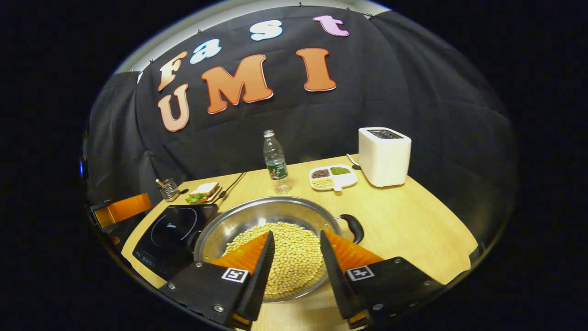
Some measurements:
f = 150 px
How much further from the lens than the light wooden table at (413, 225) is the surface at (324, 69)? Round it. The gap is 13in.
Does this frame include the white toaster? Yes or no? Yes.
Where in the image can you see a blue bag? I can't spot any blue bag.
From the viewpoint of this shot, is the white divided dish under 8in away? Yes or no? No.
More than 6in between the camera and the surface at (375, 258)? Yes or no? No.
